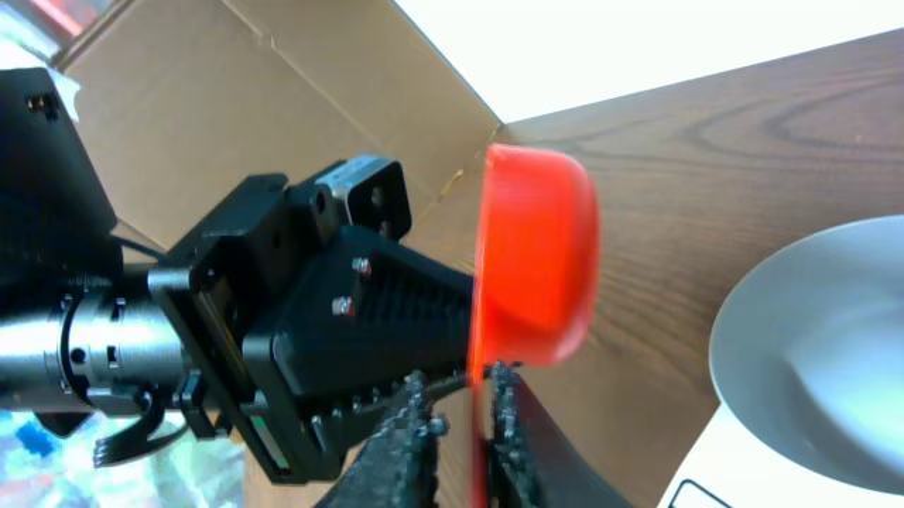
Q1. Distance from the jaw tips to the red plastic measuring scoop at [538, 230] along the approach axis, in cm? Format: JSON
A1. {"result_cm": 2.3}

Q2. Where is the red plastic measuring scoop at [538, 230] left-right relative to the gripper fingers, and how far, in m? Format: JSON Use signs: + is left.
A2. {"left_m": -0.020}

